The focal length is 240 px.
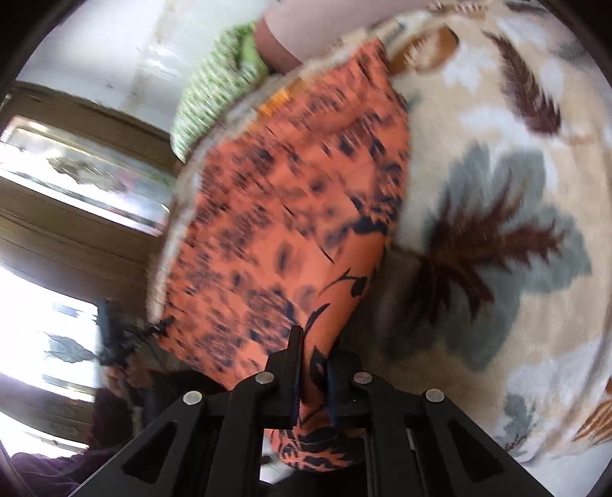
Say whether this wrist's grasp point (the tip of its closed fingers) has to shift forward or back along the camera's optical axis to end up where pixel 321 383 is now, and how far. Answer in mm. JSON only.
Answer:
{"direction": "back", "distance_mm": 37}

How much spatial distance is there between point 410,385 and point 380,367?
0.025 m

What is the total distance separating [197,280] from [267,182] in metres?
0.188

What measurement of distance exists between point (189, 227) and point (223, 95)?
0.414m

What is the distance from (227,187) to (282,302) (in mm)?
272

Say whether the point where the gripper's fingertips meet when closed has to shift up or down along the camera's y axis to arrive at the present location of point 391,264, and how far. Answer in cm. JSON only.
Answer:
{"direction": "up", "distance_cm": 4.0}

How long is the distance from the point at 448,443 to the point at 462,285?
0.098 meters

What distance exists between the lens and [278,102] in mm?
387

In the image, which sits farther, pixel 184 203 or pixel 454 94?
pixel 184 203

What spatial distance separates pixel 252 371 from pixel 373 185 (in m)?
0.206

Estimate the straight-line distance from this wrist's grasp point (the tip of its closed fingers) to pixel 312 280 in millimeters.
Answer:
63

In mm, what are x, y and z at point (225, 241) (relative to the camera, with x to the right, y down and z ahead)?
(-122, -40, 322)

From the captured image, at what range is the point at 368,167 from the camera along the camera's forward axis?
18.0 centimetres

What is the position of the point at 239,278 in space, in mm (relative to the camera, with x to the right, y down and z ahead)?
(-83, 11, 268)

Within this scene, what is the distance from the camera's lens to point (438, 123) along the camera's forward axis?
0.515ft

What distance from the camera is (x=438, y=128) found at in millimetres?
156

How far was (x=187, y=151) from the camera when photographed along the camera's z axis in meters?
0.666

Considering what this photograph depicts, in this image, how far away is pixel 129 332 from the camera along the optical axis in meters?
0.297

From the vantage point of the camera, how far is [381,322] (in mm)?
149

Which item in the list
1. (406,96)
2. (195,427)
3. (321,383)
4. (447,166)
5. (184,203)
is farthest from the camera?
(184,203)

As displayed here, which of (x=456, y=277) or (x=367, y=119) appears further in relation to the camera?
(x=367, y=119)

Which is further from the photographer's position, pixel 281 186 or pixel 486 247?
pixel 281 186

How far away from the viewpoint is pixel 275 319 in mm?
207

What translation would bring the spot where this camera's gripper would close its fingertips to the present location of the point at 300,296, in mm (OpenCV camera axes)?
(-9, -14, 61)

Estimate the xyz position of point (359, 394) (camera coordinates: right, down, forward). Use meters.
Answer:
(0.017, 0.044, 0.074)

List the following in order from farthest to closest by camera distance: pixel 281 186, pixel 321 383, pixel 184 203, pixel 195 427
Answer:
1. pixel 184 203
2. pixel 281 186
3. pixel 321 383
4. pixel 195 427

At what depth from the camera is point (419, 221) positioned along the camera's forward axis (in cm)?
15.0
